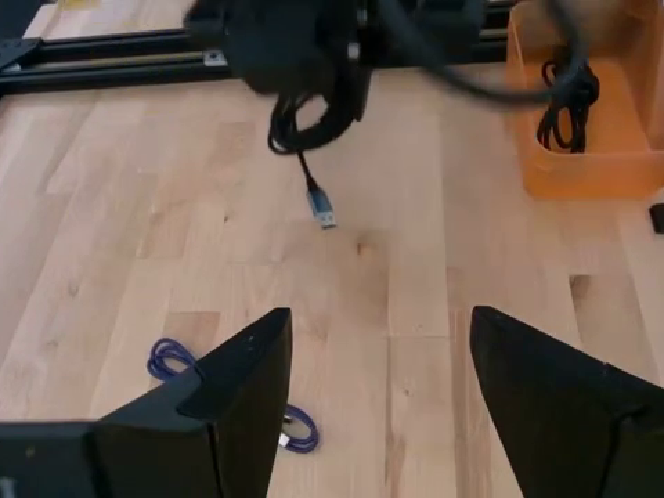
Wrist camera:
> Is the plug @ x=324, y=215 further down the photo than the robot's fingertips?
Nope.
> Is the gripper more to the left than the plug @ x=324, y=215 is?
Nope
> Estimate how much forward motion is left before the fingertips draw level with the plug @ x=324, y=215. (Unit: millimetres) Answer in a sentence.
Depth-wise, along the approach, the plug @ x=324, y=215 lies in front of the fingers by 290 millimeters.
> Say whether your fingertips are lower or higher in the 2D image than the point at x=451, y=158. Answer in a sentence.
In the 2D image, the fingertips appear lower than the point at x=451, y=158.
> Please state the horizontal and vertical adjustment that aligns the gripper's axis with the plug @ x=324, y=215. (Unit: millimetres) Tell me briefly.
Move 24 millimeters to the left and 49 millimeters down.
